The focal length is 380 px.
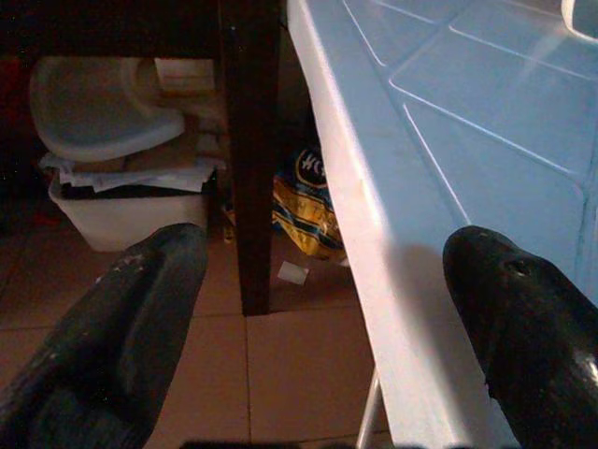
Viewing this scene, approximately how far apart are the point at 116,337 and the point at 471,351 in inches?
3.44

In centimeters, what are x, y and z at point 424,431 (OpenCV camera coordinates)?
(3.3, 5.4, 10.1)

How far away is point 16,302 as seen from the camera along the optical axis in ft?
2.79

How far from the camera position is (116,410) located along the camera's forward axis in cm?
6.3

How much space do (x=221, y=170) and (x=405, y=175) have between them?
2.397 feet

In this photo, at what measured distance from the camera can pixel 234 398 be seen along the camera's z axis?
0.76 metres

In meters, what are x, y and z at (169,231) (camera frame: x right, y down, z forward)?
(-0.030, 0.001, 0.088)

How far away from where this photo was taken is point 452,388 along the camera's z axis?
97 mm

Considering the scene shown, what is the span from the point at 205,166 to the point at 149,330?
79.8cm

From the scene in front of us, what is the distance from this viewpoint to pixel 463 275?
0.09 m

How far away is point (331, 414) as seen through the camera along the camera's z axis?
0.76 meters

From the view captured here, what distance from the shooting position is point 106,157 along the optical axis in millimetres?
792

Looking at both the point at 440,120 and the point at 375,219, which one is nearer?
the point at 375,219

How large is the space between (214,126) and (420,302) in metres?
0.85

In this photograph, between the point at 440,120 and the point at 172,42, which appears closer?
the point at 440,120

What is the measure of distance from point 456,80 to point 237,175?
368mm

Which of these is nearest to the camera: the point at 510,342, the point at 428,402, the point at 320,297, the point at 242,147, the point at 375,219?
the point at 510,342

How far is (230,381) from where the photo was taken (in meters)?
0.78

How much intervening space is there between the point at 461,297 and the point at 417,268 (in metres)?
0.03

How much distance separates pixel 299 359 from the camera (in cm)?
81.8

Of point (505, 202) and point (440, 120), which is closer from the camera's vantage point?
point (505, 202)

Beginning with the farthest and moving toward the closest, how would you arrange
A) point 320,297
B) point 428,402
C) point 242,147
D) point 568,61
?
point 320,297 → point 242,147 → point 568,61 → point 428,402

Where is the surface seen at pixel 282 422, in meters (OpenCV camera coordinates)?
(-0.036, 0.379, 0.742)
